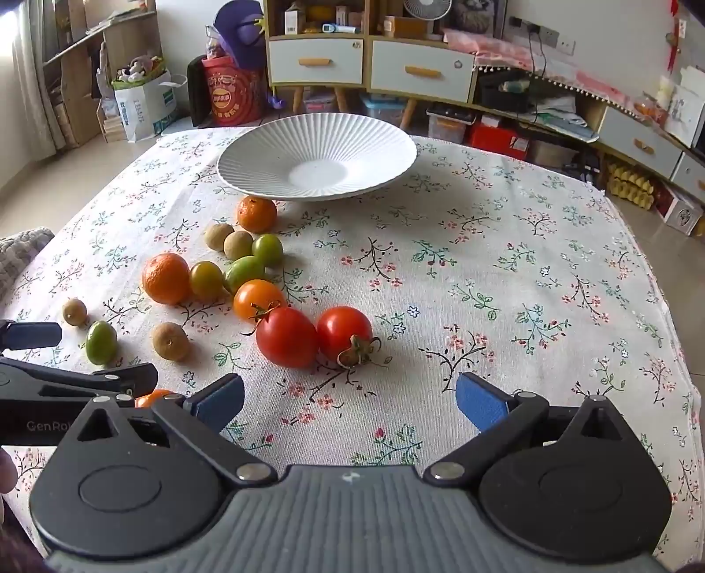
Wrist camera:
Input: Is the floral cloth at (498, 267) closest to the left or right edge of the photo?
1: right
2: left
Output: 1
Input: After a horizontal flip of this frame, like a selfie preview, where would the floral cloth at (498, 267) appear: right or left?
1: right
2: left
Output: 2
